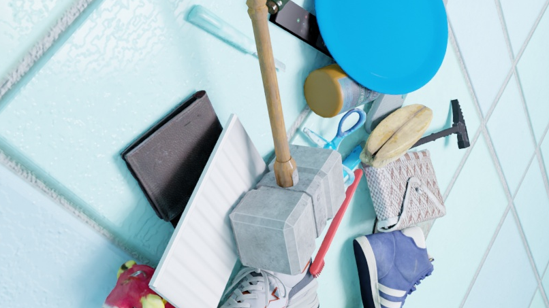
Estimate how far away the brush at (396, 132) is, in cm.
97.3
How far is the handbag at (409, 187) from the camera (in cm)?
104.3
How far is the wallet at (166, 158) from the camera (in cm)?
69.3
